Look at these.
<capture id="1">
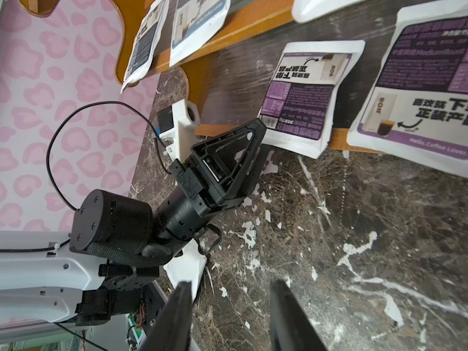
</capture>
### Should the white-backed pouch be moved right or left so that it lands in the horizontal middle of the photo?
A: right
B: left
B: left

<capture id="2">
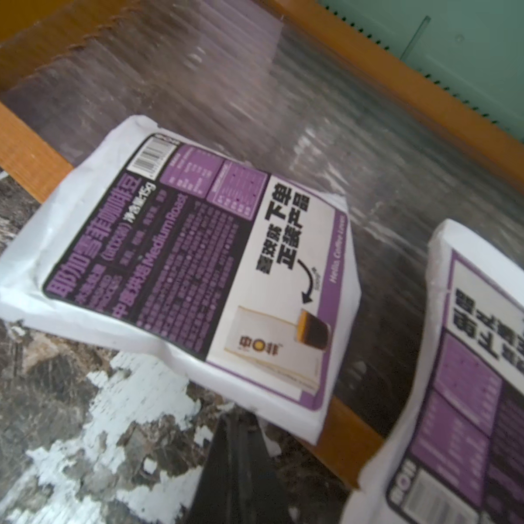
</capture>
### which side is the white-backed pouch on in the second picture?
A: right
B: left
B: left

